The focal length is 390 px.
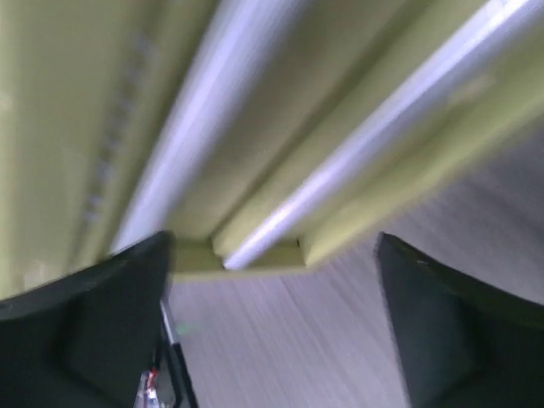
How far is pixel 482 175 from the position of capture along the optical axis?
162mm

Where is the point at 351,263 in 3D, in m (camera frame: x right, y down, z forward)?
(0.047, 0.035, 0.228)

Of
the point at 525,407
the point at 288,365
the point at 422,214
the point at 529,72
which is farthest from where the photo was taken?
the point at 288,365

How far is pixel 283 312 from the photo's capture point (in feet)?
0.95

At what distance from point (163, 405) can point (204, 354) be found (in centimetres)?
13.3

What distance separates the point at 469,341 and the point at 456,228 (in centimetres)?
10.7

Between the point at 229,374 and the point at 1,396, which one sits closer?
the point at 1,396

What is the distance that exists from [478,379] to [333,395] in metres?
0.19

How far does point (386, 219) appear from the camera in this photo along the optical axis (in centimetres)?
20.6

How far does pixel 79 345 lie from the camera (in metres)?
0.09

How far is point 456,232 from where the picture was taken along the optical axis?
172mm

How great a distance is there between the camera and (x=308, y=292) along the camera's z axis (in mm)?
263

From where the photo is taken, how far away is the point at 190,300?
45.0 cm

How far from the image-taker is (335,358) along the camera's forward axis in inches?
9.44

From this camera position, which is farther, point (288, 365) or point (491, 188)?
point (288, 365)

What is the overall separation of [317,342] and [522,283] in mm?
140

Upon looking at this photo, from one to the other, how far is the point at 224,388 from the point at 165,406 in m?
0.16

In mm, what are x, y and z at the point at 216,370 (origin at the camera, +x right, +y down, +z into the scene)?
(-54, 164, 385)

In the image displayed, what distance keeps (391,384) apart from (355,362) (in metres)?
0.03

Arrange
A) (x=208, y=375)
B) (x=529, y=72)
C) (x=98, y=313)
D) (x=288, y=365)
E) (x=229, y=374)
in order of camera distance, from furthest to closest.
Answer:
(x=208, y=375), (x=229, y=374), (x=288, y=365), (x=529, y=72), (x=98, y=313)

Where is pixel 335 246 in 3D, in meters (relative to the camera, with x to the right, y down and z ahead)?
(0.039, 0.026, 0.239)

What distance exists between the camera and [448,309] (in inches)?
3.39

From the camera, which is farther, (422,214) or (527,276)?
(422,214)
